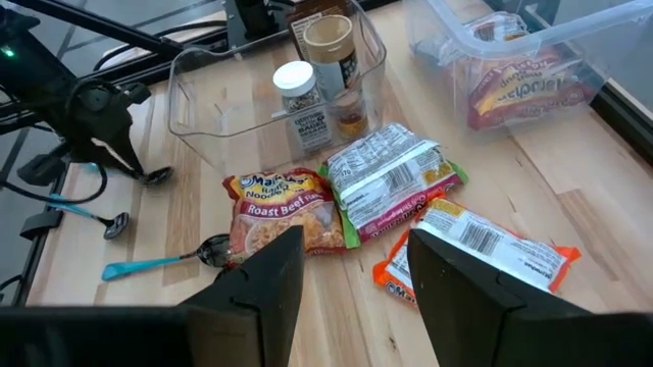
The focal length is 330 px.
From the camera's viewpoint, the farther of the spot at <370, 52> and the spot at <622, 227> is the spot at <370, 52>.
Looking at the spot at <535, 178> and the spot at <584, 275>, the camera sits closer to the spot at <584, 275>.
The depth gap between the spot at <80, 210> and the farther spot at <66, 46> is 229 cm.
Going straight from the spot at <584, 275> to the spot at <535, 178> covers 11 cm.
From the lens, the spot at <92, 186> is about 50 cm away.
